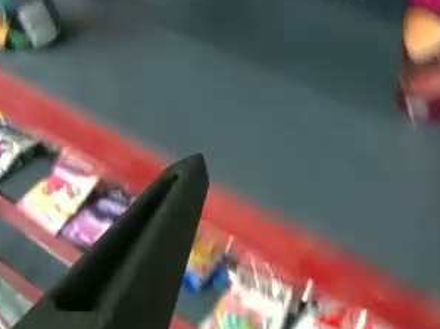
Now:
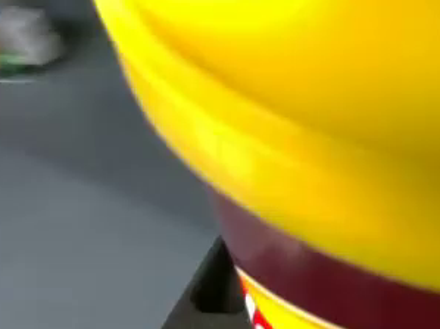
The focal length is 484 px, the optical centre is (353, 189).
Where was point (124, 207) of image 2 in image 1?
[220, 49]
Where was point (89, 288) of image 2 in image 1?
[200, 77]
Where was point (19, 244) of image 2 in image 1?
[162, 57]
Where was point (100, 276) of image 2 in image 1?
[207, 74]
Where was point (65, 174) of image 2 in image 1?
[186, 32]
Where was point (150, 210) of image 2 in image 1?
[235, 51]
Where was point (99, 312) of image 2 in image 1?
[206, 86]
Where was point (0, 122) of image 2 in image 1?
[147, 7]
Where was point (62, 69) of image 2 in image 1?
out of view
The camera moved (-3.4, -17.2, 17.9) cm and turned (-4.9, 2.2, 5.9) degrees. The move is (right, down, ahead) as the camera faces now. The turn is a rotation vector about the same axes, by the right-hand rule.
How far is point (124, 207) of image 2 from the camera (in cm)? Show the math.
In image 1: (220, 49)
Lens distortion: small
Corrected for the turn = (220, 49) rotated by (4.9, -2.2, -5.9) degrees = (179, 17)
Disparity in y = 17 − 207 = -190 px
Pixels from centre = 17 − 189 = -172 px
Depth = (focal length × move down − pixels from centre × move ahead) / disparity = (484 × (-17.2) − (-172) × 17.9) / (-190) = (-8324.8 − (-3078.8)) / (-190) = -5246 / (-190) = 27.6 cm
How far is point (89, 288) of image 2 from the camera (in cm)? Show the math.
In image 1: (200, 77)
Lens distortion: small
Corrected for the turn = (200, 77) rotated by (4.9, -2.2, -5.9) degrees = (162, 49)
Disparity in y = 49 − 288 = -239 px
Pixels from centre = 49 − 189 = -140 px
Depth = (focal length × move down − pixels from centre × move ahead) / disparity = (484 × (-17.2) − (-140) × 17.9) / (-239) = (-8324.8 − (-2506)) / (-239) = -5818.8 / (-239) = 24.3 cm
